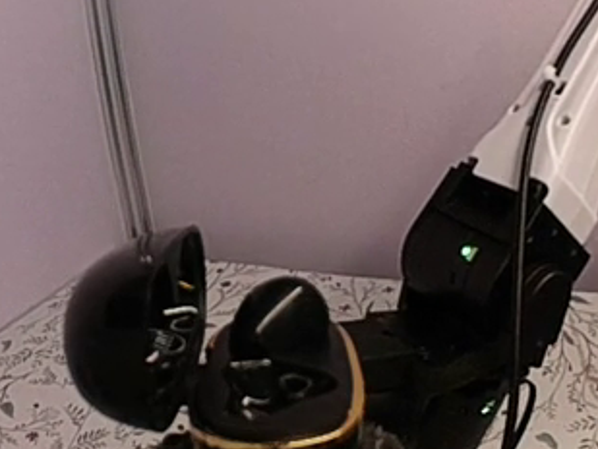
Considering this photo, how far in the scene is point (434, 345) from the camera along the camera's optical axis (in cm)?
30.4

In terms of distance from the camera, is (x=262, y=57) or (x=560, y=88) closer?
(x=560, y=88)

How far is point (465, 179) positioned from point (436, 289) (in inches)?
2.30

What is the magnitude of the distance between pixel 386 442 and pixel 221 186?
0.848 meters

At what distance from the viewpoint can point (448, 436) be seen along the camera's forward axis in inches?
12.38

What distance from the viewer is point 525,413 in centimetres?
51.9

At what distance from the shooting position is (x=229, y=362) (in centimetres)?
8.8

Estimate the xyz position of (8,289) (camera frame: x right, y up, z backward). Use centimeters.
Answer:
(-37.0, -9.1, -79.1)

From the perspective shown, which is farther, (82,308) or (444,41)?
(444,41)

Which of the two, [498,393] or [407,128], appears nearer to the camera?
[498,393]

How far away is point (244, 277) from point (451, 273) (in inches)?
22.96

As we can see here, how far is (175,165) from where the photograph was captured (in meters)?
0.948

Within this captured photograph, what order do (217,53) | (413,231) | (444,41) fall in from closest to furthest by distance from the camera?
(413,231) → (444,41) → (217,53)

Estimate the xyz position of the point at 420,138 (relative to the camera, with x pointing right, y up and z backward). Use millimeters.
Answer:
(148, 102, -784)

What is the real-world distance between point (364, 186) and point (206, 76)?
10.19 inches

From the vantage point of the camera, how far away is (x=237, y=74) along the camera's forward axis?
0.845 meters

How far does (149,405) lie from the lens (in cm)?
7.6

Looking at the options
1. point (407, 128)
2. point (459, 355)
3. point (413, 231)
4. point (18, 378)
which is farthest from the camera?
point (407, 128)

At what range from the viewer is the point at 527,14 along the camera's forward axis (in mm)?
673

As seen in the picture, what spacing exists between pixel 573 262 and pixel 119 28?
2.513 feet

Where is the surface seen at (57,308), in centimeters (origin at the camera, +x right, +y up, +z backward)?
(-31.3, -11.6, -82.1)

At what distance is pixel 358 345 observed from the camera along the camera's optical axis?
0.961 ft

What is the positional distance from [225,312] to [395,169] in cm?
27.2
